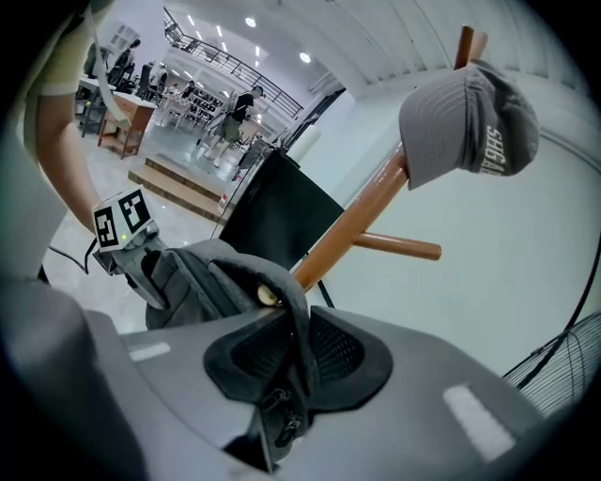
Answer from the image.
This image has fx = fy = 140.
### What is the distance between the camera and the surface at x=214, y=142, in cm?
222.2 centimetres

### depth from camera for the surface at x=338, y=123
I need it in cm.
188.3 centimetres

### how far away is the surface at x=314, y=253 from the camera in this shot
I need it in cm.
16.5 centimetres

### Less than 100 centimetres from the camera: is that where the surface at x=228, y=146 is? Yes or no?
no

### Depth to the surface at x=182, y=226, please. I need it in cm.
126.3 centimetres

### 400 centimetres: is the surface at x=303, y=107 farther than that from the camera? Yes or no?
yes

